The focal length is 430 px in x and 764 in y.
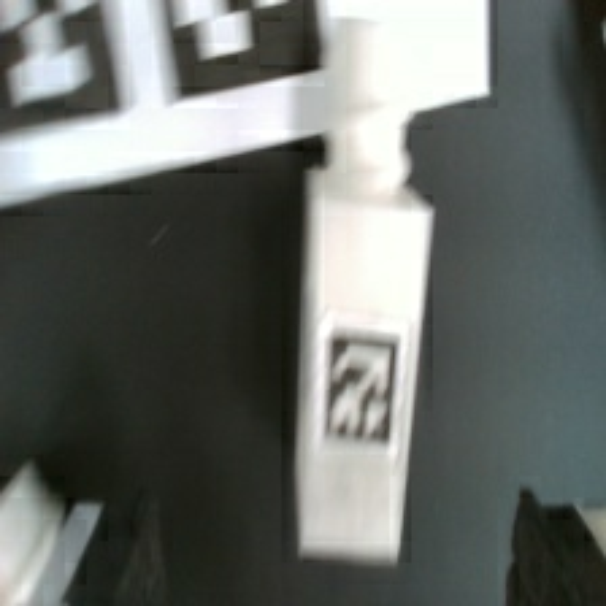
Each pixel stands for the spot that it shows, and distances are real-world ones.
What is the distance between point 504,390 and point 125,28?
145 mm

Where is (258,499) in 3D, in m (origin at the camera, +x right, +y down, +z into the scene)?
(-0.018, 0.042, 0.160)

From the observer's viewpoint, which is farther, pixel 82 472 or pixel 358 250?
pixel 82 472

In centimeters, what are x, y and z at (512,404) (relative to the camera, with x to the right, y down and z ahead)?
(7.7, 2.2, 16.0)

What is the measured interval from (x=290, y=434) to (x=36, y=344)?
0.087 metres

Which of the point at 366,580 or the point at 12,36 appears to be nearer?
the point at 12,36

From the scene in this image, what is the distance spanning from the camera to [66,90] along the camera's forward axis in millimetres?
127

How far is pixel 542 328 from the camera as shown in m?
0.155

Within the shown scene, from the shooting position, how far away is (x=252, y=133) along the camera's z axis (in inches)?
5.27

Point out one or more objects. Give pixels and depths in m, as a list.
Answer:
- leg (366, 353): 0.119 m
- marker board (190, 123): 0.132 m

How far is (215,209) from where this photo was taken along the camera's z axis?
138 mm

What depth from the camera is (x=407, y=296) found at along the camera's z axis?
11.6 centimetres

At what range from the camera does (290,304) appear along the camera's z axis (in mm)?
146

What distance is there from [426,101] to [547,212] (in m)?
0.049

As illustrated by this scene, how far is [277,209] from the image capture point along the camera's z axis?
5.50 inches

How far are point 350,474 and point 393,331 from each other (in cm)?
2.8

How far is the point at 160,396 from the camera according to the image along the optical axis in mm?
149

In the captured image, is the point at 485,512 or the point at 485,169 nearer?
the point at 485,169
